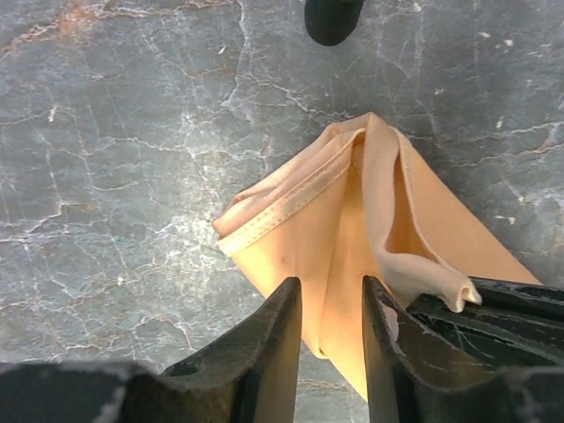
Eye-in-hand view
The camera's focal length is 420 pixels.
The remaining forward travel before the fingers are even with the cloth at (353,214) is 0.025 metres.
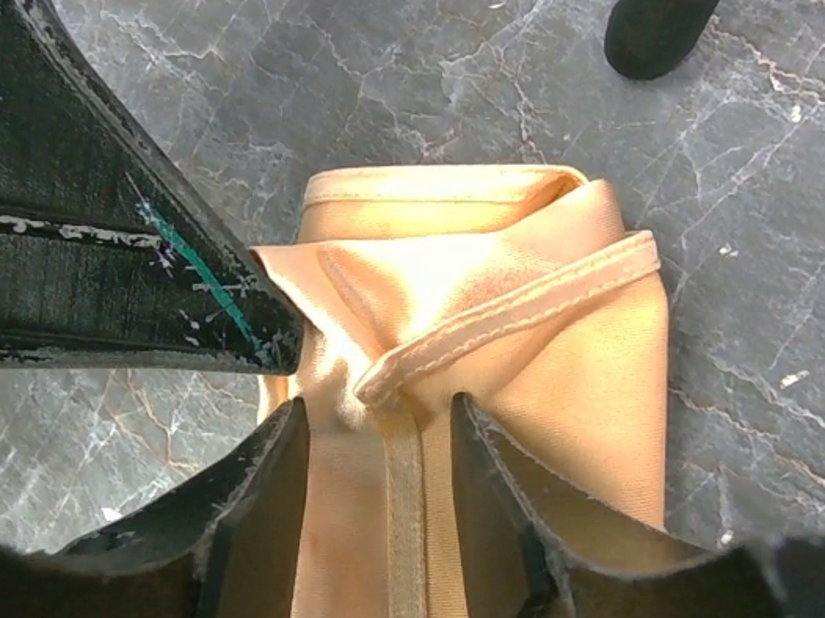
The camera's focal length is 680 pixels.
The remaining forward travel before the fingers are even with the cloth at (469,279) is 0.019 metres.
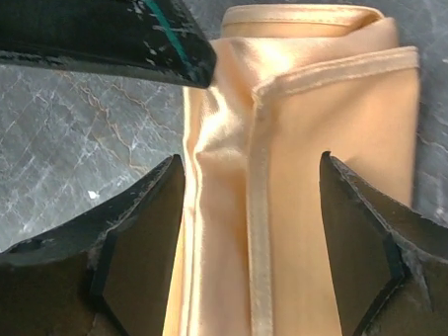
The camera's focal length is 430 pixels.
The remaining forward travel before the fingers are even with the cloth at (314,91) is 0.028 metres.
